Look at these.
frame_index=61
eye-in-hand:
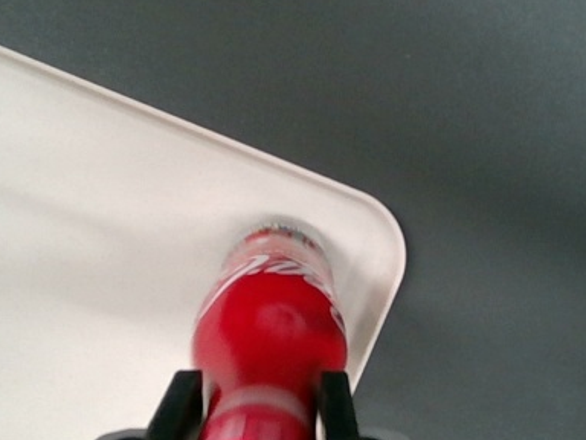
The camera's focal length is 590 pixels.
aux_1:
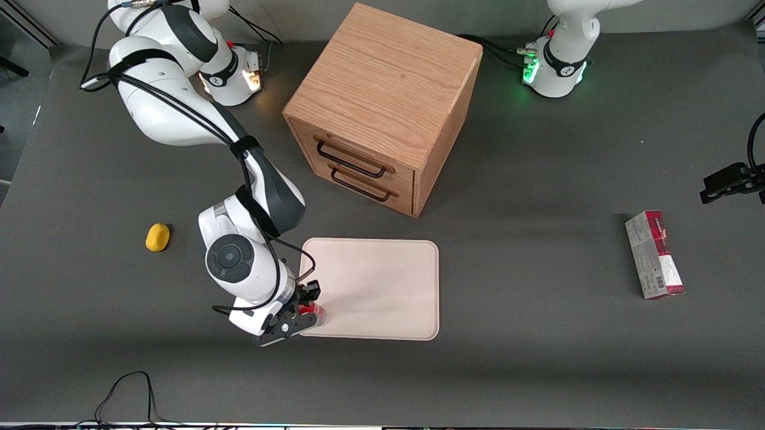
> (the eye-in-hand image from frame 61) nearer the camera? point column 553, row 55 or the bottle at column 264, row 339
Of point column 553, row 55 and the bottle at column 264, row 339, the camera is closer to the bottle at column 264, row 339.
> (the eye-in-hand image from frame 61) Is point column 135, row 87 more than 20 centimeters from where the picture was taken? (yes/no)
Yes
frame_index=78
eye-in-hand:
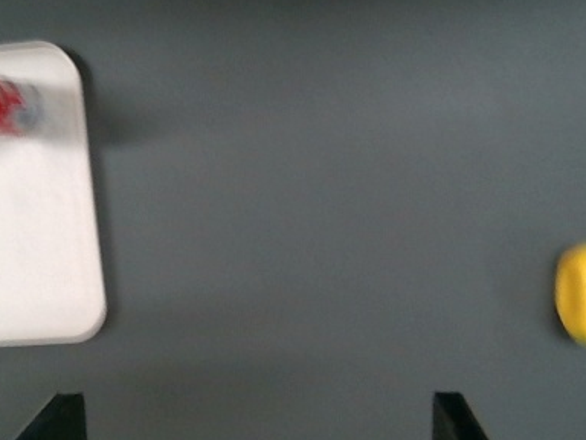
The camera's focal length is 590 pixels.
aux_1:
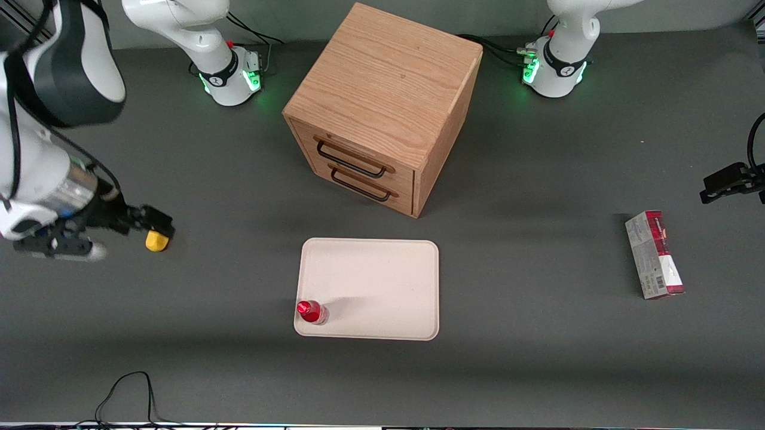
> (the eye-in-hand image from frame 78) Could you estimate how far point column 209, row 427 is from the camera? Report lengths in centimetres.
Measured from the camera, point column 209, row 427 is 55.1 centimeters away.
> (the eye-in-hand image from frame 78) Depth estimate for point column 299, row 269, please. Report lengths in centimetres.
Point column 299, row 269 sits 53.1 centimeters from the camera.
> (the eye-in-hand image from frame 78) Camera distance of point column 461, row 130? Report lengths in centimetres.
The z-distance from the camera to point column 461, row 130 is 51.1 centimeters.
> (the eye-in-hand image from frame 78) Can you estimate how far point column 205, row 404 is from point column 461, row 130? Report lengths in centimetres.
The vector from point column 461, row 130 to point column 205, row 404 has a length of 33.9 centimeters.
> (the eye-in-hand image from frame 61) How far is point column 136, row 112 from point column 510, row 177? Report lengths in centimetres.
The direct distance between point column 136, row 112 and point column 510, row 177 works out to 19.9 centimeters.
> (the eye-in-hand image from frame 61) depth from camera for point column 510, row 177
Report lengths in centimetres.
The distance between the lens and point column 510, row 177 is 30.9 centimeters.
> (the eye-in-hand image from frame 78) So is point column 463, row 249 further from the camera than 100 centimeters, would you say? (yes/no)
No
